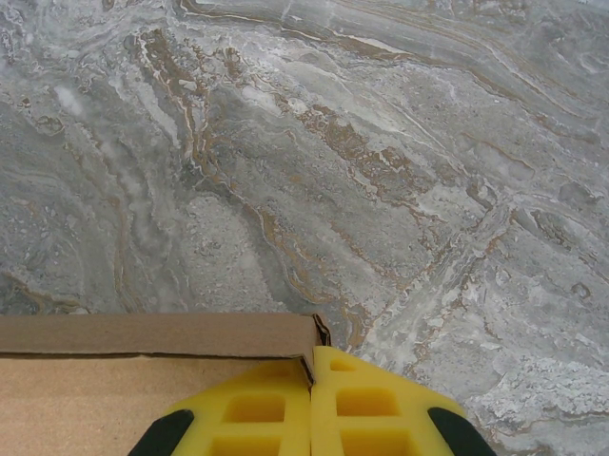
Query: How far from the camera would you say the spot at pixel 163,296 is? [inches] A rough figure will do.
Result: I'd estimate 11 inches.
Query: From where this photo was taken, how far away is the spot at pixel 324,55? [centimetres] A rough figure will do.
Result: Roughly 32 centimetres.
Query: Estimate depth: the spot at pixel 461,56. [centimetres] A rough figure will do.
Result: Roughly 33 centimetres.
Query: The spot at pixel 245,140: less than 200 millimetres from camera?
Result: No.
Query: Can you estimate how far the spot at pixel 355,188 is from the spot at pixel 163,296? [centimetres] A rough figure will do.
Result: approx 17 centimetres
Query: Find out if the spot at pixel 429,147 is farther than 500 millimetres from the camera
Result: No.
